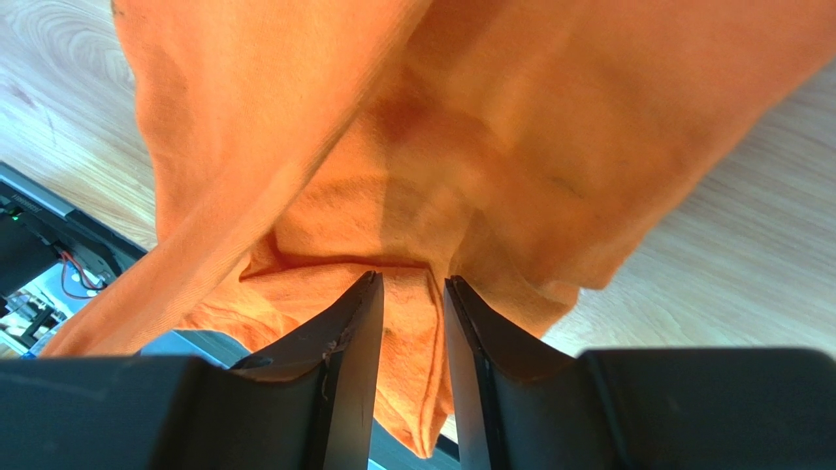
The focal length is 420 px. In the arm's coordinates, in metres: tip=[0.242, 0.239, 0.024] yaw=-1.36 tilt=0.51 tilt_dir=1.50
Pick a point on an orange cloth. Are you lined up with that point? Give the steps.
Orange cloth: pixel (425, 141)
Spot straight below the gripper: (410, 282)
Offset right in the image ≈ 0.002 m
Offset up in the image ≈ 0.053 m
Image right, in the arm's axes = (cos(yaw), sin(yaw)) = (cos(-1.36), sin(-1.36)) = (0.209, -0.978)
Image up, in the arm's axes = (-sin(yaw), cos(yaw)) = (0.978, 0.209)
Move = offset right × image right + offset up × image up = 0.002 × (0.209, -0.978) + 0.053 × (0.978, 0.209) = (0.052, 0.009) m
Goal = tip + move = (0.242, 0.239) + (0.052, 0.009) = (0.294, 0.248) m
Distance to move = √(0.052² + 0.009²) = 0.053 m
Lined up (within 0.02 m)? 0.053 ≥ 0.02, so no
